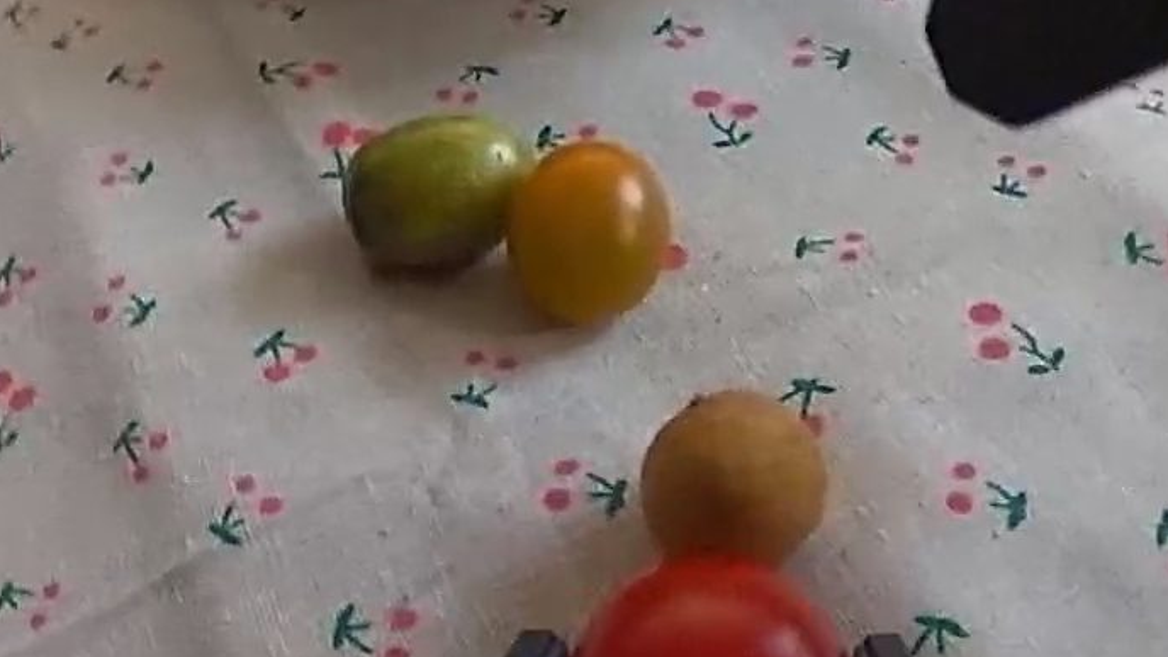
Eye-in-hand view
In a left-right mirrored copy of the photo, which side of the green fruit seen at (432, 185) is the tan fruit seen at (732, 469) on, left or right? left
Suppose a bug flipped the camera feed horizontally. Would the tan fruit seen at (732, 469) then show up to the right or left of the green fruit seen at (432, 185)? left
